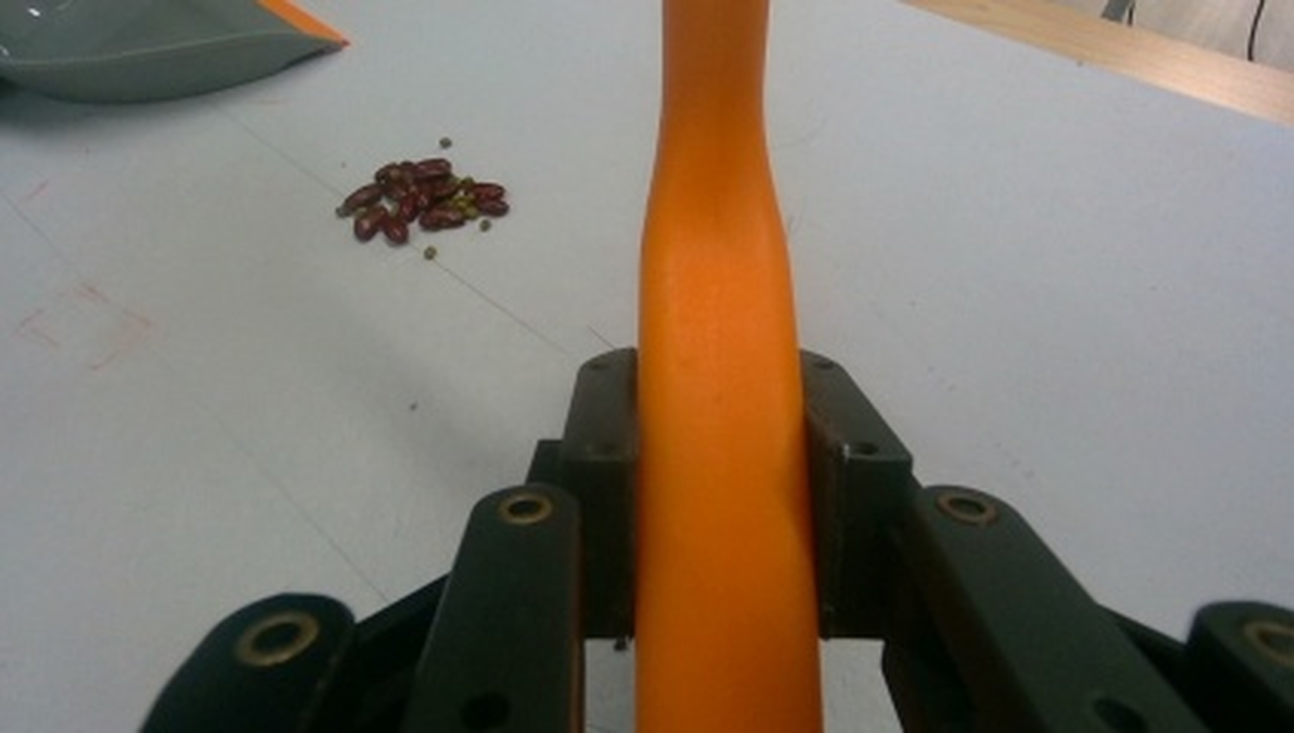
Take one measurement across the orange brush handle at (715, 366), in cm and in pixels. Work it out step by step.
Real size ≈ 2.1 cm
Edges: (641, 369), (796, 364)
Size in the image = sqrt((796 - 641)^2 + (369 - 364)^2) = 155 px
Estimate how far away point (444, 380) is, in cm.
22.3
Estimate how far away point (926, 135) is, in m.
0.30
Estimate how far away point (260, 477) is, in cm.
20.2
